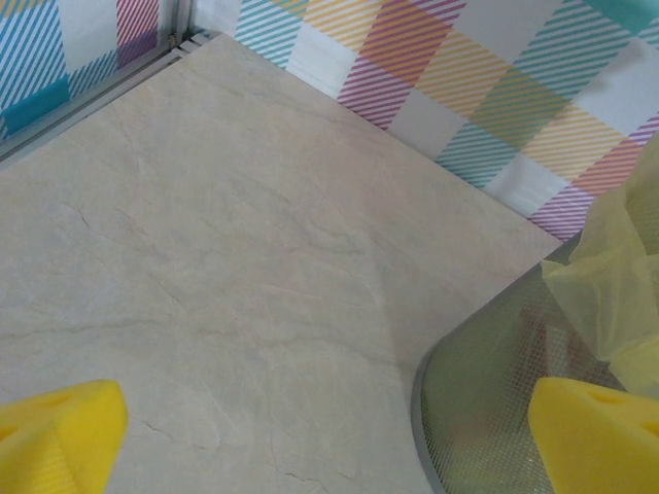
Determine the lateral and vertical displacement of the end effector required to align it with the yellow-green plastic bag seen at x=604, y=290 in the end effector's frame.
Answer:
right by 136 mm, down by 32 mm
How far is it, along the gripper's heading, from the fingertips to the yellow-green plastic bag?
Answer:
roughly 98 mm
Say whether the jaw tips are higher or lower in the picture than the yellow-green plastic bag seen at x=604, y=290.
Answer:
lower
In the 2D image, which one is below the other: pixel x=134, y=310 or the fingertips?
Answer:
the fingertips
